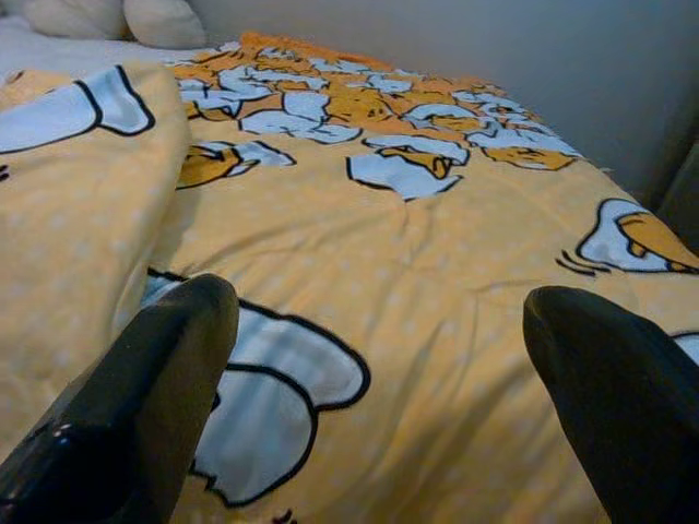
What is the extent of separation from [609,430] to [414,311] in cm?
24.3

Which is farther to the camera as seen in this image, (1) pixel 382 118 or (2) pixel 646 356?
(1) pixel 382 118

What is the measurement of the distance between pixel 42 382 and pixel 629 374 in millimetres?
298

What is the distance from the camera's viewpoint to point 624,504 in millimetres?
71

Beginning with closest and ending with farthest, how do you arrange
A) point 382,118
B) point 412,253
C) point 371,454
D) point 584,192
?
point 371,454 < point 412,253 < point 584,192 < point 382,118

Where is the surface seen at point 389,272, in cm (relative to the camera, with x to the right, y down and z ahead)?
(2.9, 0.9, 34.2)

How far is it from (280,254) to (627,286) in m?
0.280

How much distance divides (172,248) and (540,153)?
53.3 centimetres

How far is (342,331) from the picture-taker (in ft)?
1.000

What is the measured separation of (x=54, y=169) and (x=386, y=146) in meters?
0.374

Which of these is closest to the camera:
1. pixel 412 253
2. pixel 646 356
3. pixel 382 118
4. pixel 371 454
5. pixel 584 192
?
pixel 646 356

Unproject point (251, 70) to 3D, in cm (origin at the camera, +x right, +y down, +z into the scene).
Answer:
(-22.1, -42.4, 97.9)

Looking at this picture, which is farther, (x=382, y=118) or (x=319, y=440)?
(x=382, y=118)

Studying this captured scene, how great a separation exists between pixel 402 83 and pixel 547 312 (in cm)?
105.8

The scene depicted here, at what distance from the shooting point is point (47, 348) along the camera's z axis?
26.5 cm

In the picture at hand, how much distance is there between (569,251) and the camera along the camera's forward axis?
393 mm

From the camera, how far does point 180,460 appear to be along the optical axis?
2.82 inches

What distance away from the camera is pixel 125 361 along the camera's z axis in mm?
63

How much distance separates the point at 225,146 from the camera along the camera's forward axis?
1.618 ft

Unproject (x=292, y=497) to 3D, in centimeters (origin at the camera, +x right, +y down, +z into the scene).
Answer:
(-4.0, 16.0, 30.1)

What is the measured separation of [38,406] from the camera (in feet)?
0.836

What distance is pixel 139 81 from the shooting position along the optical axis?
436 mm

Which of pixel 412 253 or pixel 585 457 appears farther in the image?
pixel 412 253
